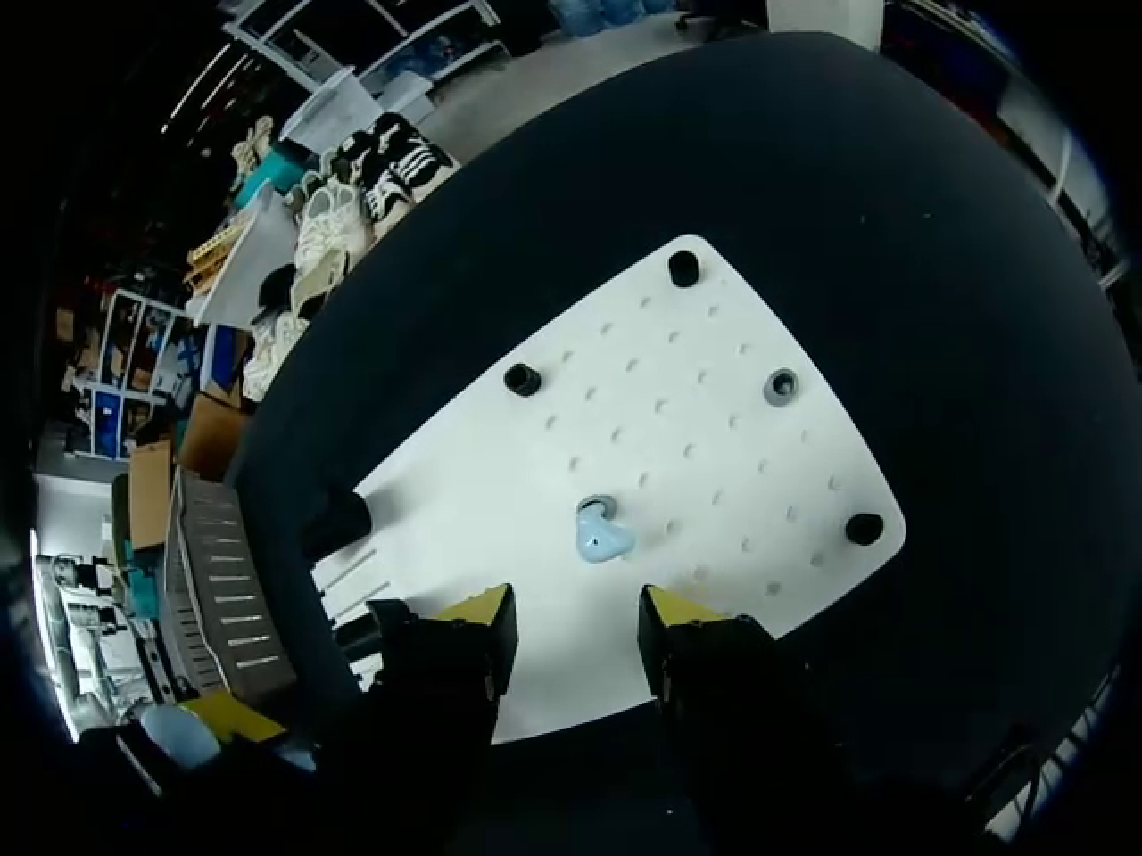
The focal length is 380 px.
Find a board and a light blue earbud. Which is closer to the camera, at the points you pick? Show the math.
Board: at (714, 446), depth ≈ 12.9 cm
Light blue earbud: at (604, 530), depth ≈ 10.7 cm
Comparison: 10.7 < 12.9
Answer: light blue earbud
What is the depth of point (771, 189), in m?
0.138
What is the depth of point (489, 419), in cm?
16.1
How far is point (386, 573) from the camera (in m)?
0.174
